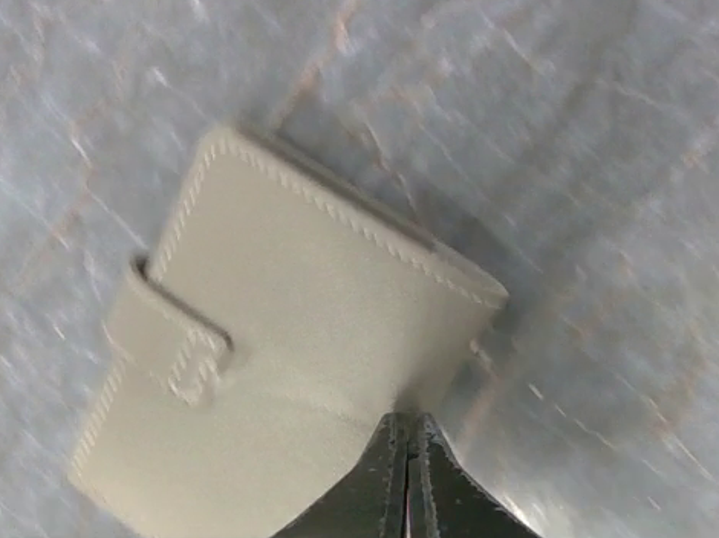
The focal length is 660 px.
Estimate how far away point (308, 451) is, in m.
0.156
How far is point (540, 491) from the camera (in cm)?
16.1
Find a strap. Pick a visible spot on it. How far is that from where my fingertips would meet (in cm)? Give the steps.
Where the fingertips would meet: pixel (408, 426), depth ≈ 15.0 cm
Strap: pixel (169, 343), depth ≈ 15.5 cm
Forward = object depth − fingertip depth = 15.5 − 15.0 = 0.5 cm
Right of the fingertips ≈ -5.6 cm
Down from the fingertips ≈ -1.9 cm
Straight-line distance = √(forward² + right² + down²) = √(0.5² + (-5.6)² + (-1.9)²) = 5.9 cm
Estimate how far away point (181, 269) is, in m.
0.150
